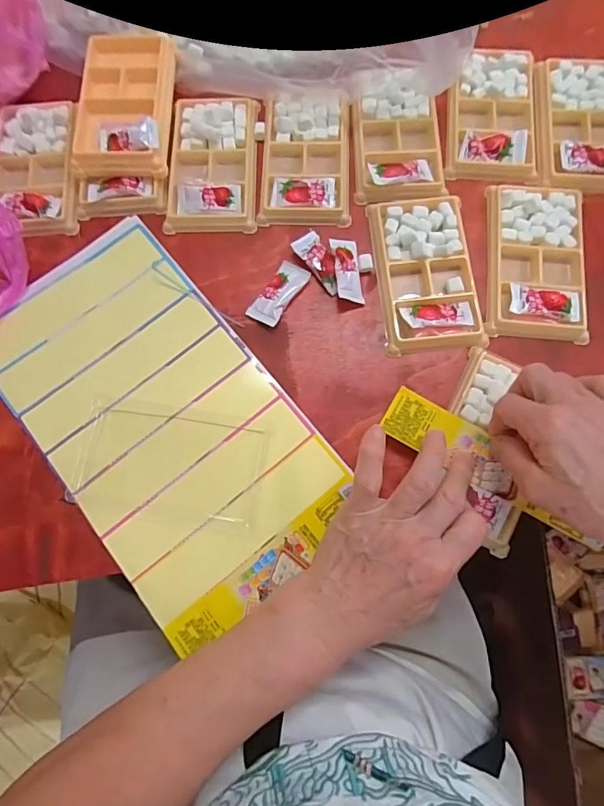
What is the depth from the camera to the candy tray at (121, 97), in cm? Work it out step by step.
Edges: (129, 35), (118, 175)
True span parallel to the image plane ~ 12.6 cm
Span in the image = sqrt((129 - 118)**2 + (175 - 35)**2) = 140 px
Focal length ~ 460 px
Depth = focal length * true span / span in the image = 460 * 12.6 / 140 = 41.4 cm
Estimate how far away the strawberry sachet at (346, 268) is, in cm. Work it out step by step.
Edges: (341, 239), (351, 302)
True span parallel to the image plane ~ 5.3 cm
Span in the image = sqrt((351 - 341)**2 + (302 - 239)**2) = 64 px
Depth = focal length * true span / span in the image = 460 * 5.3 / 64 = 38.1 cm
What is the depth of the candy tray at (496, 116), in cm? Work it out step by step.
Edges: (490, 49), (490, 181)
True span parallel to the image plane ~ 11.8 cm
Span in the image = 181 - 49 = 132 px
Depth = focal length * true span / span in the image = 460 * 11.8 / 132 = 41.1 cm
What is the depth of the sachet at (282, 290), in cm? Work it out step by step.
Edges: (299, 266), (258, 322)
True span parallel to the image plane ~ 5.8 cm
Span in the image = sqrt((299 - 258)**2 + (322 - 266)**2) = 69 px
Depth = focal length * true span / span in the image = 460 * 5.8 / 69 = 38.7 cm
